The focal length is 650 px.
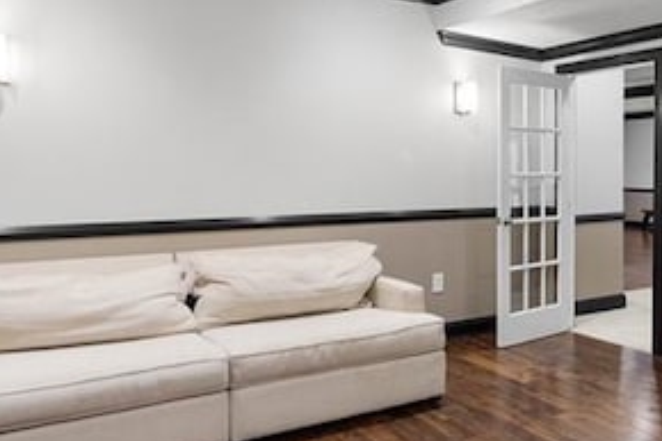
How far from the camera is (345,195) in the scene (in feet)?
14.1

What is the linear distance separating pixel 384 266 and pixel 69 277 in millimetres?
2040

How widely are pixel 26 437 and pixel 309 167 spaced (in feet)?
6.90

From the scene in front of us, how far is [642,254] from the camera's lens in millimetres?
8908

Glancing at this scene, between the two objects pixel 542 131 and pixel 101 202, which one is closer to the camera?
pixel 101 202

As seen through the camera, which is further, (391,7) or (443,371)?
(391,7)

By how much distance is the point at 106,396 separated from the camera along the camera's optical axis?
2.78m

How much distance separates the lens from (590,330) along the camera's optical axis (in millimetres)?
4996

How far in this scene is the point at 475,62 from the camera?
4.76m

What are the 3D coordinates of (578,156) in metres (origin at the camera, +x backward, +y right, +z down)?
(-5.22, 2.08, -0.54)

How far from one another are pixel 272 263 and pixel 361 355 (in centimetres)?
71

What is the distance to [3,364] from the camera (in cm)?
287

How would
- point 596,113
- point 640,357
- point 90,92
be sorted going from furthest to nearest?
point 596,113 → point 640,357 → point 90,92

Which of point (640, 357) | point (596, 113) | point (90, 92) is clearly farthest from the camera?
point (596, 113)

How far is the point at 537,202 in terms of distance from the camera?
15.6 feet

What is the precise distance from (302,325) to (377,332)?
15.1 inches

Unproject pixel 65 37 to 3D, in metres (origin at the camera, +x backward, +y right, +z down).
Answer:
(-3.39, -1.35, -0.95)

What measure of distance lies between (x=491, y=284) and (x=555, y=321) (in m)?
0.54

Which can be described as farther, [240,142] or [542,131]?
[542,131]

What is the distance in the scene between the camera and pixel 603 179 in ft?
17.7

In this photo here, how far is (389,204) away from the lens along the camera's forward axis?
4468 millimetres

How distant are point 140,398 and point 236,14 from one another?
2163 mm

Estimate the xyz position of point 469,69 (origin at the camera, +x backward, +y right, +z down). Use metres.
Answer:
(-4.72, 1.05, -1.14)
